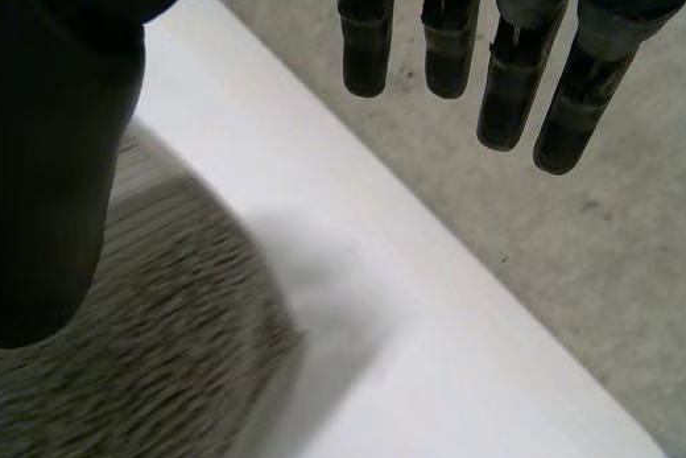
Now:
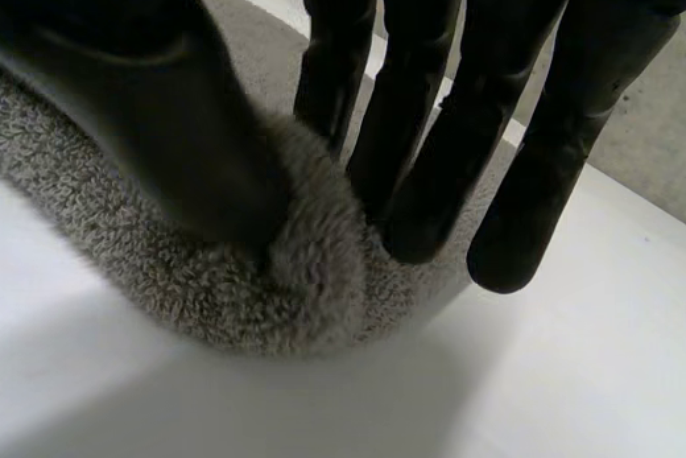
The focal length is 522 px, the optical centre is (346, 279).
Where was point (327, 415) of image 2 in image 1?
out of view
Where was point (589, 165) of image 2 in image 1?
[362, 146]
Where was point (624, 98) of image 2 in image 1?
[409, 74]
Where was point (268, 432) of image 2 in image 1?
out of view
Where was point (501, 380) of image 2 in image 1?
out of view
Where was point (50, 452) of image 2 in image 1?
out of view
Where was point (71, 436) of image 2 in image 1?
out of view
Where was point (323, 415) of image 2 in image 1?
out of view
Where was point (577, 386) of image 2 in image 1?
out of view
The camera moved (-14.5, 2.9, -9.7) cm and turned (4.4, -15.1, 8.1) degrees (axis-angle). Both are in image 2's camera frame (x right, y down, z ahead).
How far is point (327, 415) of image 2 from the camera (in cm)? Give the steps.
Same point in image 1: out of view, so can't triangulate
Depth by eye ≈ 12.6 cm
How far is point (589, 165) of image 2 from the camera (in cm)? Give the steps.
Same point in image 1: (362, 146)
Lens distortion: small
Corrected for the turn = (362, 146) rotated by (-4.4, 15.1, -8.1) degrees = (485, 173)
Shift in x = 485 − 589 = -104 px
Pixels from centre = 485 − 346 = 139 px
Depth = (focal length × move right − pixels from centre × move ahead) / shift = (522 × (-14.5) − 139 × (-9.7)) / (-104) = (-7569 − (-1348.3)) / (-104) = -6220.7 / (-104) = 59.8 cm
